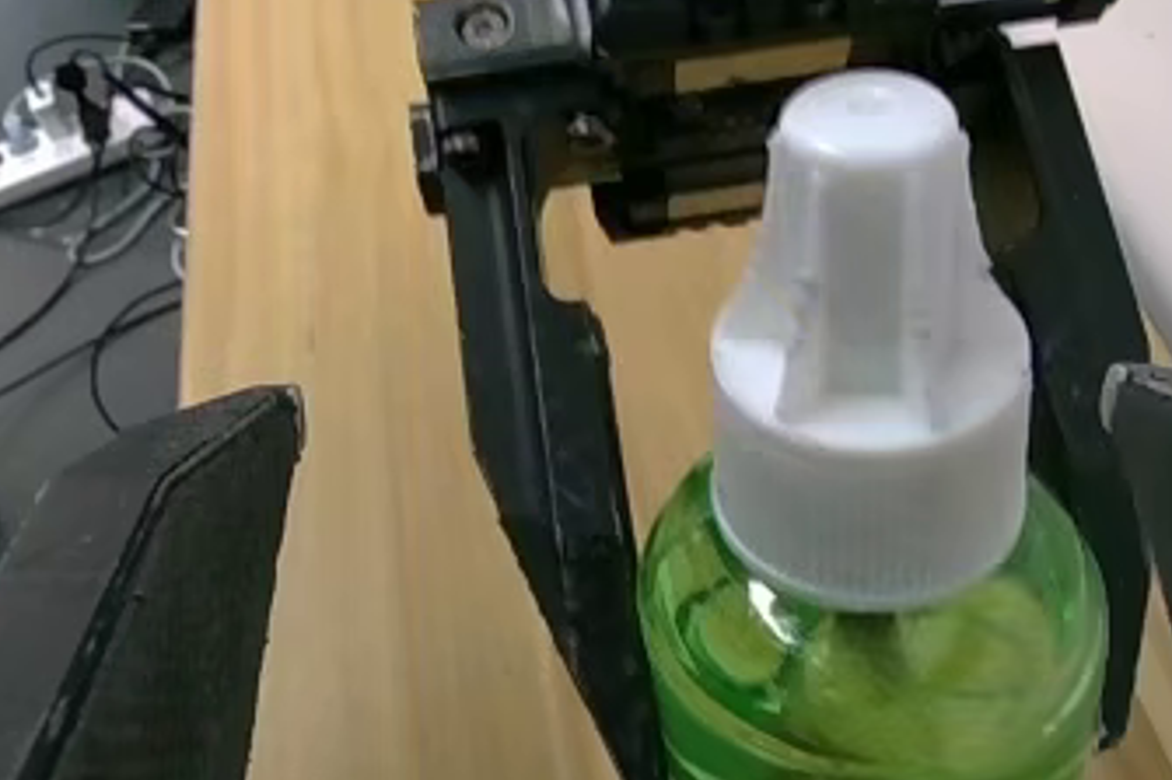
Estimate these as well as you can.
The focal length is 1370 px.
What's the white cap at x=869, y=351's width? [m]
~0.024 metres.
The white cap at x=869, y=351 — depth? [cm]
~10.2 centimetres.
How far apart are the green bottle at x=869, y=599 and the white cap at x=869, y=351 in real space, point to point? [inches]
~0.9 inches.
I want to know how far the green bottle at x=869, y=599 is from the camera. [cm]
~11.0 centimetres.
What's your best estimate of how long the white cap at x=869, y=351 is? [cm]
~4.2 centimetres.
